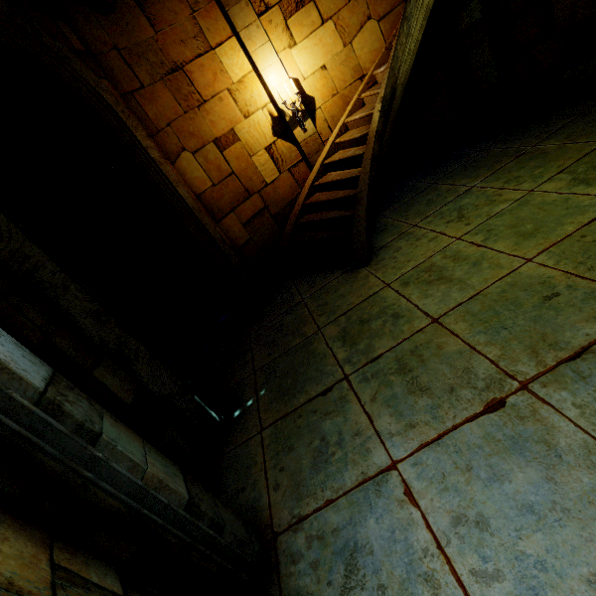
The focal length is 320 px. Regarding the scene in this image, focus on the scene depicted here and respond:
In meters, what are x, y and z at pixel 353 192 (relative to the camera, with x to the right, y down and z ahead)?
(0.96, -1.83, 5.60)

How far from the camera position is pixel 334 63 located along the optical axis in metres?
6.71

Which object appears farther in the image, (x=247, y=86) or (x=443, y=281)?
(x=247, y=86)

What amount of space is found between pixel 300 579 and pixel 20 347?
231 centimetres

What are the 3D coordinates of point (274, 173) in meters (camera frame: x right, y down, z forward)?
(-0.52, -2.75, 7.08)

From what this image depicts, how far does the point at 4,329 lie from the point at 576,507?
3941 millimetres

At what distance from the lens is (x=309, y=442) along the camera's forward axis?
3.03m

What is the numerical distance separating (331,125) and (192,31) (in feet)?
10.4

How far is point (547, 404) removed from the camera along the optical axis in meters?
2.20

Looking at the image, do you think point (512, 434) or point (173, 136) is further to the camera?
point (173, 136)

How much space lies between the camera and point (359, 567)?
2037 mm

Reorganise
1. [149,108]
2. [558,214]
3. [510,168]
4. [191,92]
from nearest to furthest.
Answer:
[558,214], [510,168], [149,108], [191,92]

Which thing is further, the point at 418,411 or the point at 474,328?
the point at 474,328

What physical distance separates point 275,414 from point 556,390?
100 inches

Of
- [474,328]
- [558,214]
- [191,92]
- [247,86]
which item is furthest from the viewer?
[247,86]

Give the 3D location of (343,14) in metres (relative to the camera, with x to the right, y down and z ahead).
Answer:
(0.88, -5.55, 6.34)

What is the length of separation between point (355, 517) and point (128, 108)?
21.3 feet

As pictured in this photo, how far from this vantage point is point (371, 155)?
502 cm

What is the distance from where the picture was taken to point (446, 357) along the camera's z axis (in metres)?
2.96

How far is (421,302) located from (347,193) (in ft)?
9.36

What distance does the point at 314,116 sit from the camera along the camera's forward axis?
7045 millimetres

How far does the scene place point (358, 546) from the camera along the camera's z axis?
213cm

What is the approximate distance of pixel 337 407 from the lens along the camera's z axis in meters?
3.19
